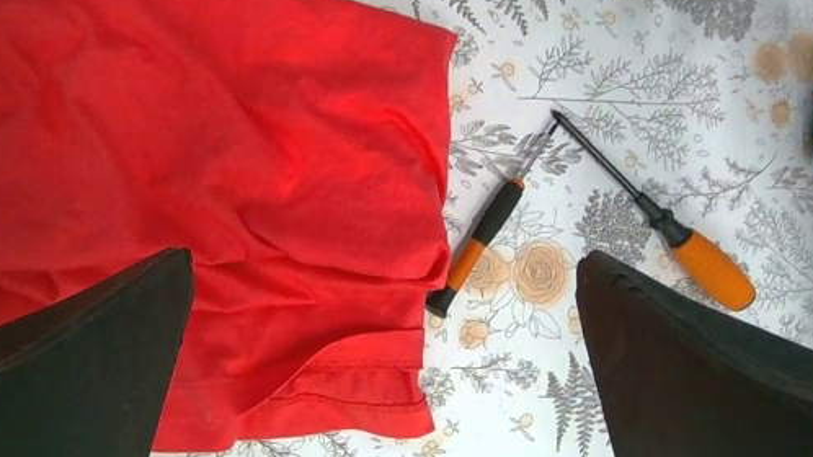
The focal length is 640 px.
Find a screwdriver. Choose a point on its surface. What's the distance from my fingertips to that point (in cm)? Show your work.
Where the fingertips would meet: pixel (381, 259), depth ≈ 14.9 cm
Screwdriver: pixel (710, 268), depth ≈ 41.1 cm
Forward = object depth - fingertip depth = 41.1 - 14.9 = 26.2 cm
Right of the fingertips ≈ 20.8 cm
Down from the fingertips ≈ 3.9 cm
Straight-line distance = sqrt(forward^2 + right^2 + down^2) = sqrt(26.2^2 + 20.8^2 + 3.9^2) = 33.7 cm
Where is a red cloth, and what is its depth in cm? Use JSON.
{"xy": [93, 98], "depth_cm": 28.2}
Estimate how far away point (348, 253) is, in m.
0.308
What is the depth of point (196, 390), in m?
0.299
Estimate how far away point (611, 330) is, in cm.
12.6
